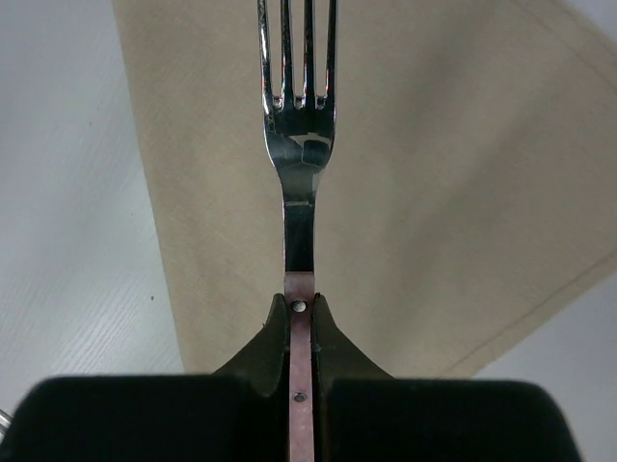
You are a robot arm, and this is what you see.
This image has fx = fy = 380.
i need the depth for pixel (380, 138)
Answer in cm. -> Around 23.6cm.
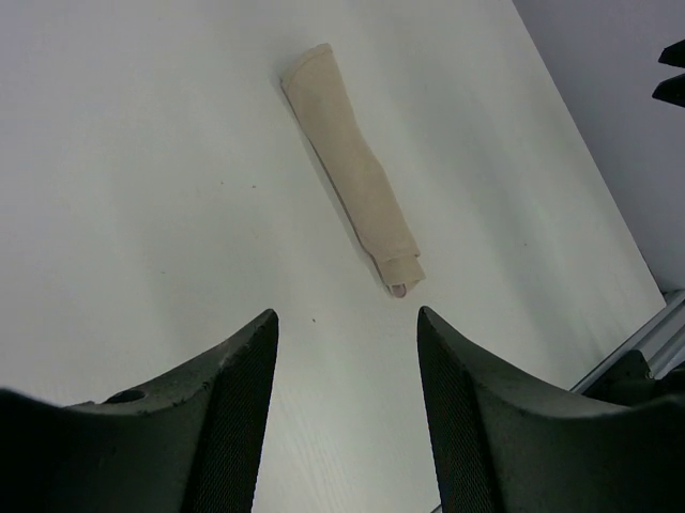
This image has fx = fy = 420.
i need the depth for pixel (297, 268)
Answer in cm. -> Around 39.4cm.
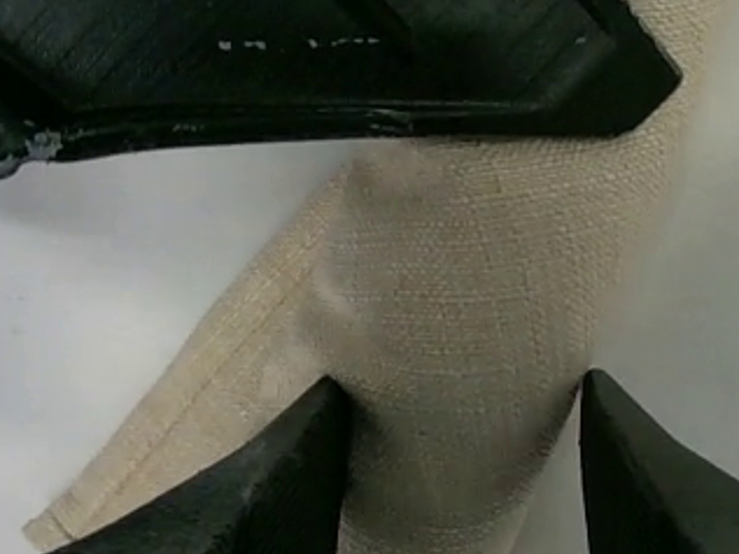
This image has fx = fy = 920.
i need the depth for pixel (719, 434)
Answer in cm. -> Around 14.5cm.
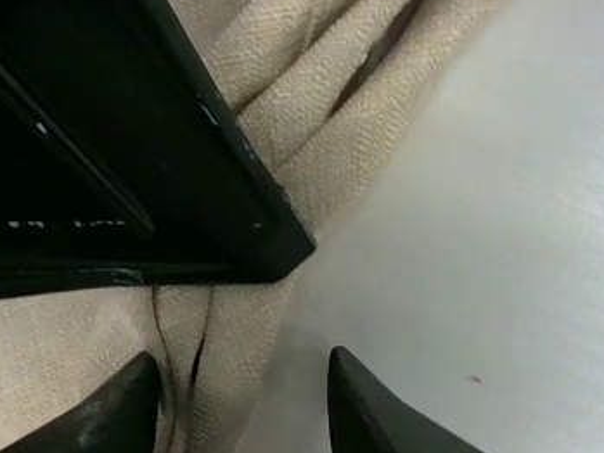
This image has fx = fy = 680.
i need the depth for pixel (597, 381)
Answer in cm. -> Around 13.4cm.
